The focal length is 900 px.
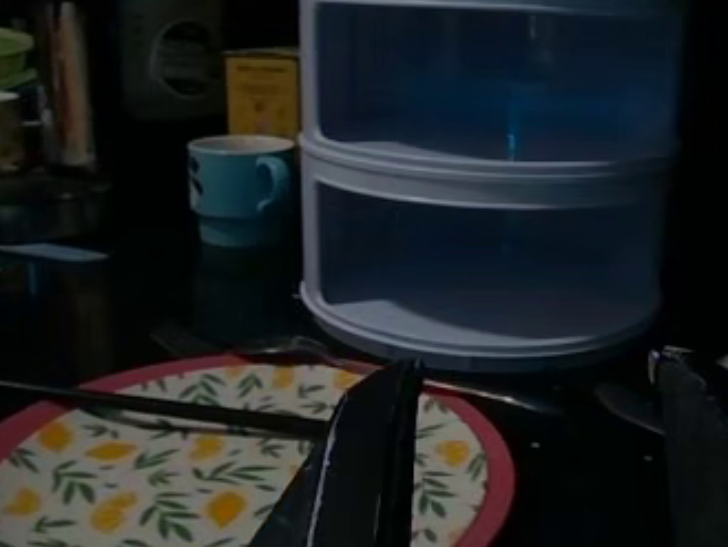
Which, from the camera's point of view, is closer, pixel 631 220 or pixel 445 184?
pixel 445 184

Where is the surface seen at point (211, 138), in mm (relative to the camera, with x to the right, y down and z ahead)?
(-125, -114, 764)

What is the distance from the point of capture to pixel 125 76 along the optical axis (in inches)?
30.27

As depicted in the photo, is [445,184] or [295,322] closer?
[445,184]

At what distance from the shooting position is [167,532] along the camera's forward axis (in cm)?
33.9

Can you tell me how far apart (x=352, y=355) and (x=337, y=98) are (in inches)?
5.89

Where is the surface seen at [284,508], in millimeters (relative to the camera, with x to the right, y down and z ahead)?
(-7, 21, 83)

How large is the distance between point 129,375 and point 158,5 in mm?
424

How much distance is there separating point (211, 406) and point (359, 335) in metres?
0.13

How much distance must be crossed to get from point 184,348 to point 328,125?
15.0 cm

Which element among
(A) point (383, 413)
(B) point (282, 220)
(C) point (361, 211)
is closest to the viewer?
(A) point (383, 413)

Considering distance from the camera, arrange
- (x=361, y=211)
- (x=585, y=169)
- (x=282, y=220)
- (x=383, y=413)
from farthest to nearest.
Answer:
(x=282, y=220), (x=361, y=211), (x=585, y=169), (x=383, y=413)

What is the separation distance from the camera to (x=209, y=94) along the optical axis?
80.5 centimetres

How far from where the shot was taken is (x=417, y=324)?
1.708 feet

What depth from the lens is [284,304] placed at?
1.999 ft

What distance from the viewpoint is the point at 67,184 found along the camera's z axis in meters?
0.77

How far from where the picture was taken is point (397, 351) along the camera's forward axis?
0.51 meters

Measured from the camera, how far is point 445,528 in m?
0.32

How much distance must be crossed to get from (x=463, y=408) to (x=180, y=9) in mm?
511

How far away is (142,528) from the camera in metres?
0.34

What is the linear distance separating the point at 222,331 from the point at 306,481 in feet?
1.59

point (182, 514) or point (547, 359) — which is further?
point (547, 359)

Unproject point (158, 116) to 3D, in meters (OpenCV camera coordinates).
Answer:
(-0.174, -0.135, 0.787)
